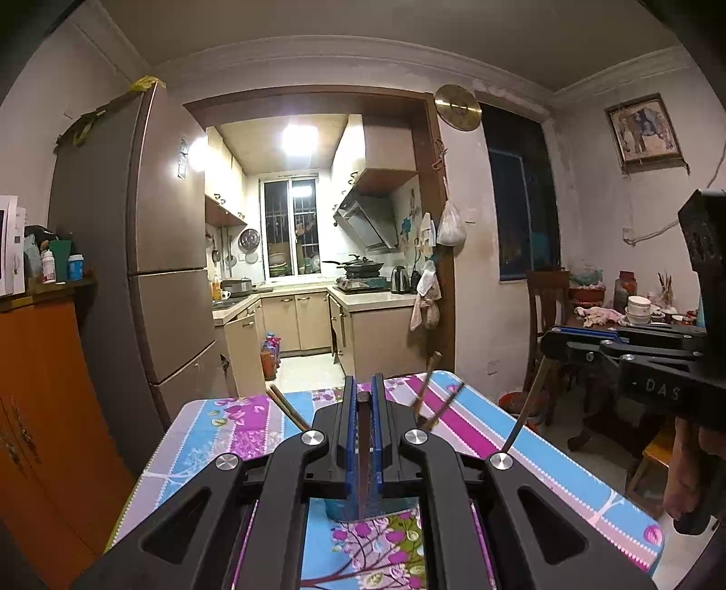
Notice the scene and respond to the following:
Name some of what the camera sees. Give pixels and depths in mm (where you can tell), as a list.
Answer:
- brown chopstick (363, 459)
- cluttered side table (635, 313)
- wooden chair (549, 309): 1705 mm

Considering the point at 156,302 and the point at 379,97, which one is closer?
the point at 156,302

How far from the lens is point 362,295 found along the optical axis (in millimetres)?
2151

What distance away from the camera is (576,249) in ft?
5.888

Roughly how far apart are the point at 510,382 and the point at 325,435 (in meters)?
2.110

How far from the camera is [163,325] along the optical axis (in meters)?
0.760

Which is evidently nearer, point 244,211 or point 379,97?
point 379,97

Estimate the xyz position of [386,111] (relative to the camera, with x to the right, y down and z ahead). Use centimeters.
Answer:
(16.5, -130.3, 150.6)

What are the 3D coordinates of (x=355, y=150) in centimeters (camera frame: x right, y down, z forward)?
(-4.3, -116.7, 183.3)

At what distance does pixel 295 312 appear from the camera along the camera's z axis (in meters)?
3.109

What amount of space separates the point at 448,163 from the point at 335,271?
2301mm

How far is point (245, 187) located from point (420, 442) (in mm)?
3638

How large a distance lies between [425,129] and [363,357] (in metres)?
1.539

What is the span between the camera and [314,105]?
136.7 centimetres

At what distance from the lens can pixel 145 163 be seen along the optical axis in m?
0.599

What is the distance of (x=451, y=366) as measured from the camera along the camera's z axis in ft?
5.450

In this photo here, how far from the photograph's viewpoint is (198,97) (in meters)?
1.084

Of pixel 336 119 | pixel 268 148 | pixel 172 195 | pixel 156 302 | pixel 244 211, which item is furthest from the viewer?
pixel 244 211
